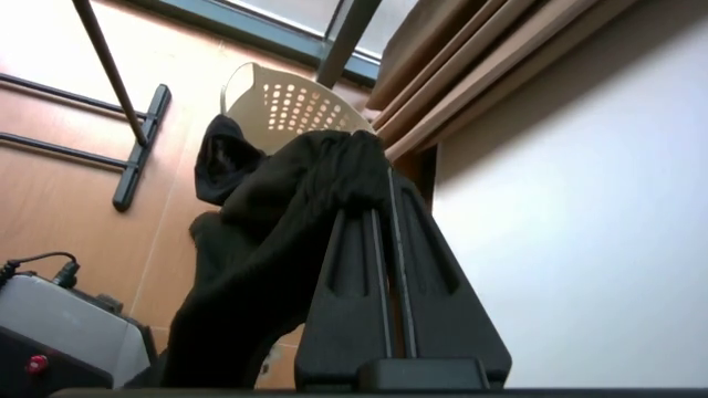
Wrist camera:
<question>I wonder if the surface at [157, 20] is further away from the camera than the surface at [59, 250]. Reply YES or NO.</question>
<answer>YES</answer>
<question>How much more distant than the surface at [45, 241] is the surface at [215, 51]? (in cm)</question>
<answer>45.9 centimeters</answer>
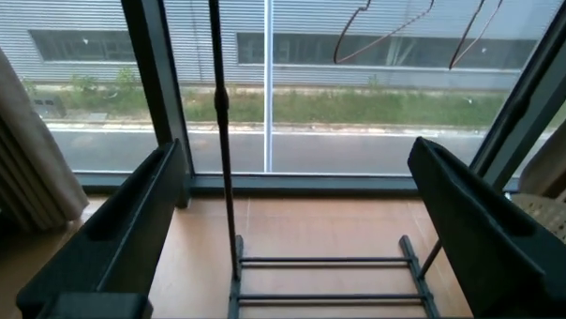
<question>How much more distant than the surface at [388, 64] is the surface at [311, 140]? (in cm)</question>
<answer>23.7 centimeters</answer>
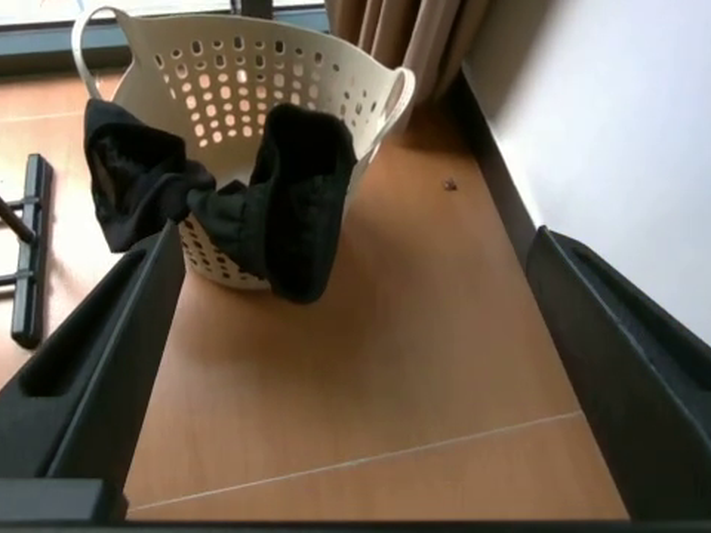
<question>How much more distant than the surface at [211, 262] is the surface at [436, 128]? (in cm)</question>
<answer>42.6 centimeters</answer>
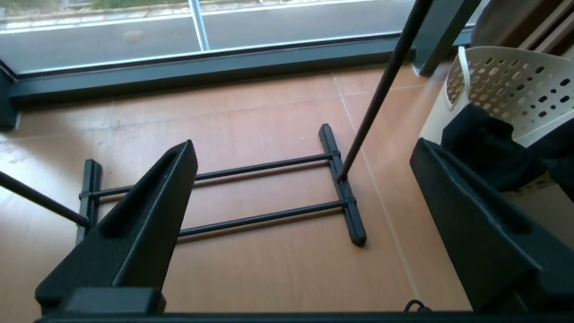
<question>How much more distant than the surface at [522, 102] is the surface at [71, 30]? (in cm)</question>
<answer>15.4 centimeters</answer>
